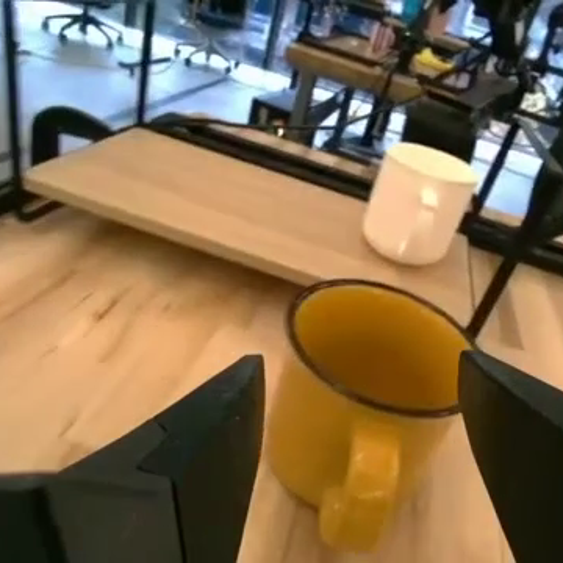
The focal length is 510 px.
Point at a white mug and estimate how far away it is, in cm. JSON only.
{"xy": [427, 182], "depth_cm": 40.8}
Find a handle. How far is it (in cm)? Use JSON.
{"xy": [358, 502], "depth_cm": 21.9}
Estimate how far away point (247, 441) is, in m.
0.088
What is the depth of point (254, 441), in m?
0.093
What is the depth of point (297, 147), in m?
0.813
